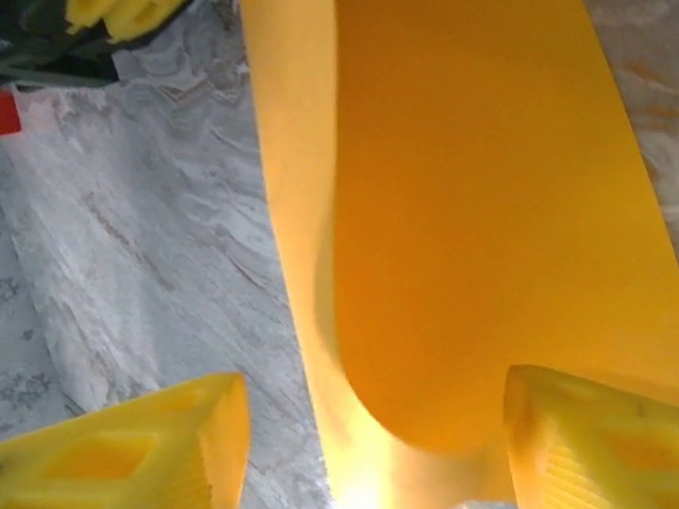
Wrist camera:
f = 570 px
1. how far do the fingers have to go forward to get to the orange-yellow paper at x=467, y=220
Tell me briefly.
Approximately 4.6 cm.
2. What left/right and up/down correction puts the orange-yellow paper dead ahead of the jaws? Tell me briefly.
Go 2.1 cm to the right and 0.7 cm up.
